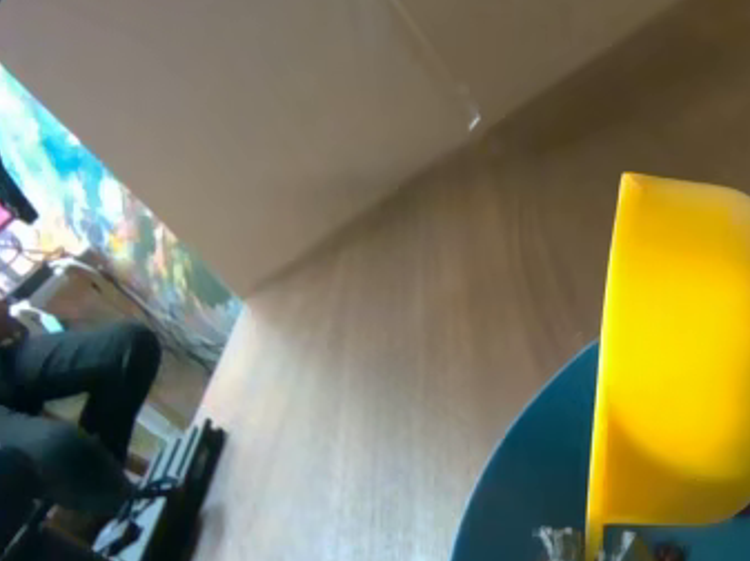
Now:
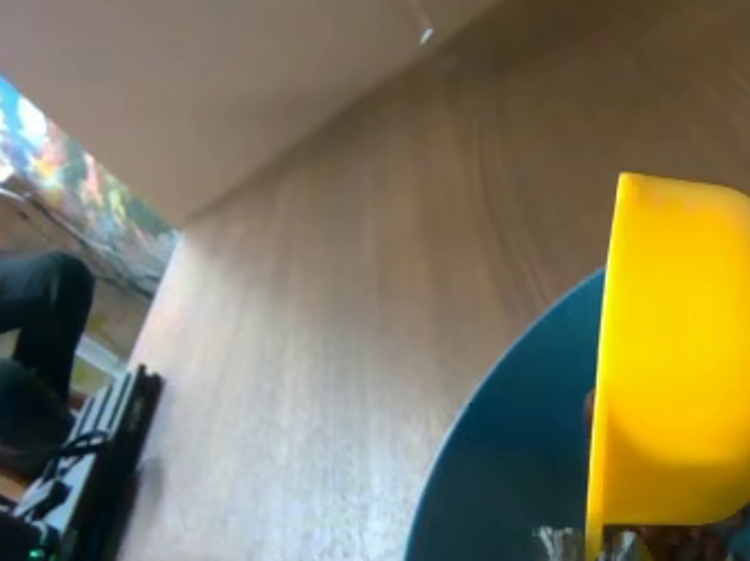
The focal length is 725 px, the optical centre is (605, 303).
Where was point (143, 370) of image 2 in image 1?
[209, 424]
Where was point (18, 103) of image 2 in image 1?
[100, 183]
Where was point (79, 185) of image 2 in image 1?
[146, 259]
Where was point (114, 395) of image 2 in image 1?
[182, 446]
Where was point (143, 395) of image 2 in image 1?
[208, 446]
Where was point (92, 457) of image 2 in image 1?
[162, 500]
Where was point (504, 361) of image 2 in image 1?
[536, 400]
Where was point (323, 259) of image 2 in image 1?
[376, 324]
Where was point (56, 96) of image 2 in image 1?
[145, 178]
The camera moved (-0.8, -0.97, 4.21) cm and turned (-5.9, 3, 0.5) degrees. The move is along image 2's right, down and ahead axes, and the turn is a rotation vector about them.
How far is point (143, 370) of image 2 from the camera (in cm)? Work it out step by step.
Same point in image 1: (209, 424)
Lens distortion: small
Corrected for the turn = (209, 424) rotated by (5.9, -3, -0.5) degrees = (164, 354)
Shift in x = 164 − 143 = 21 px
Pixels from centre = 164 − 605 = -441 px
Depth = (focal length × move right − pixels from centre × move ahead) / shift = (725 × (-0.8) − (-441) × 4.21) / 21 = (-580 − (-1856.61)) / 21 = 1276.61 / 21 = 60.8 cm
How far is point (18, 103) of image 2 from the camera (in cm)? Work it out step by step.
Same point in image 1: (100, 183)
Lens distortion: too large to triangulate
Depth by eye ≈ 212.2 cm
